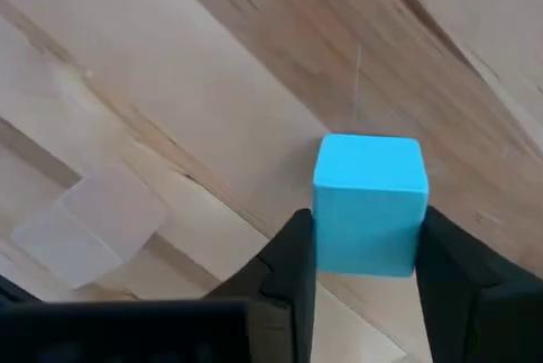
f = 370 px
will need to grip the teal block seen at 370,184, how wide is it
0.029 meters
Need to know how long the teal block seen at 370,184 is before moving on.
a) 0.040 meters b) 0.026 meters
a
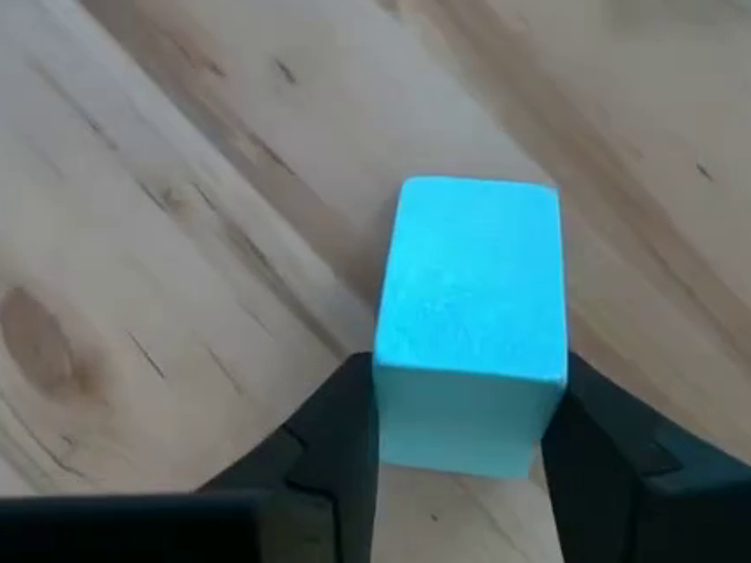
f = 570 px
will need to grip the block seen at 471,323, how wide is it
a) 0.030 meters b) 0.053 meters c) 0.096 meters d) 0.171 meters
a
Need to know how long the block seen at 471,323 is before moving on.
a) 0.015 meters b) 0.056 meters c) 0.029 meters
b
